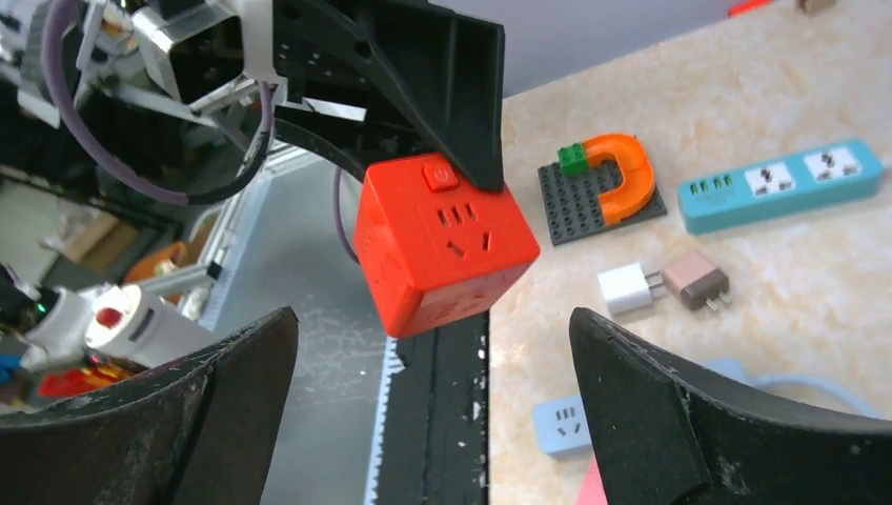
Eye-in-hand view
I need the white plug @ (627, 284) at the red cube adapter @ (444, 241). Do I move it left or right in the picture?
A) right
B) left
B
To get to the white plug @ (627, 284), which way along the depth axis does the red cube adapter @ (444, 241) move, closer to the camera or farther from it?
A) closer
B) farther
B
